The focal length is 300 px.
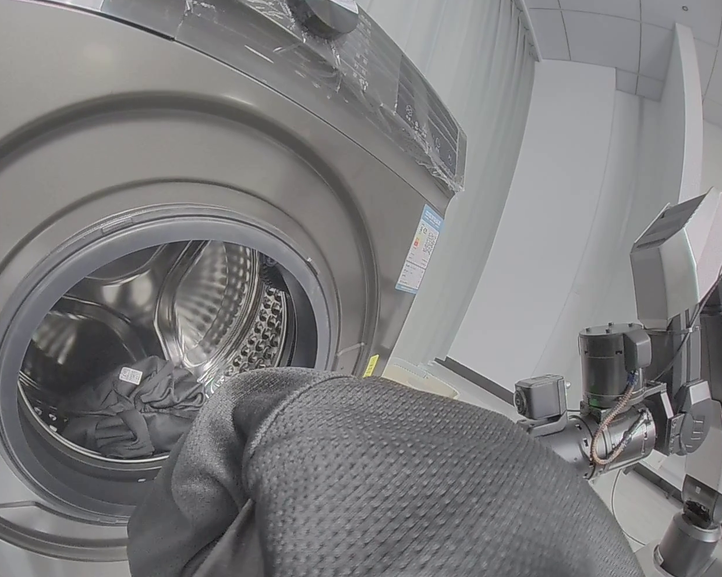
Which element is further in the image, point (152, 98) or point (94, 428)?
point (94, 428)

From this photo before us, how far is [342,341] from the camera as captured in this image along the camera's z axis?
35.3 cm

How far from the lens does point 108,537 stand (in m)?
0.171

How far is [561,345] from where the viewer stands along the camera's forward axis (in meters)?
2.304

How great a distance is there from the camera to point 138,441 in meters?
0.263

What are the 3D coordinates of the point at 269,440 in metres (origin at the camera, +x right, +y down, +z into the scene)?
(-0.023, 0.040, 0.070)

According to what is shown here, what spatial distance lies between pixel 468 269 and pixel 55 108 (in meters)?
2.314

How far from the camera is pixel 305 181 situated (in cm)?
23.7

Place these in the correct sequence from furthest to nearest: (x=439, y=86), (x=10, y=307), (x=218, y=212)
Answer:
(x=439, y=86), (x=218, y=212), (x=10, y=307)

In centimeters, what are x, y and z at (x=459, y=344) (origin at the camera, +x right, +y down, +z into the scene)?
(84.7, 45.6, 257.4)

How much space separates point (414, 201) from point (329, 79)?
0.174 m

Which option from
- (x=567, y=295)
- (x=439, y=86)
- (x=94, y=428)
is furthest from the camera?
(x=567, y=295)

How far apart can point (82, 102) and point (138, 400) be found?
15.85 inches

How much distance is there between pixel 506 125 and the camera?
2058 millimetres

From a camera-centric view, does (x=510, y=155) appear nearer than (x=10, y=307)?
No

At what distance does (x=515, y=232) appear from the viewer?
95.98 inches

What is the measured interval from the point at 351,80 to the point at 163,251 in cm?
36.3

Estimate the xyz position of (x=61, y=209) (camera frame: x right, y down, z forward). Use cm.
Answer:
(-15.9, -5.1, 11.4)

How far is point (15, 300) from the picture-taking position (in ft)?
0.325

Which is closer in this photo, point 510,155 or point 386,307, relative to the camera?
point 386,307

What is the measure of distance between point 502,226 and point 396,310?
2422mm

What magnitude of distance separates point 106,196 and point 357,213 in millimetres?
210

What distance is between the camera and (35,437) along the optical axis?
0.439 ft
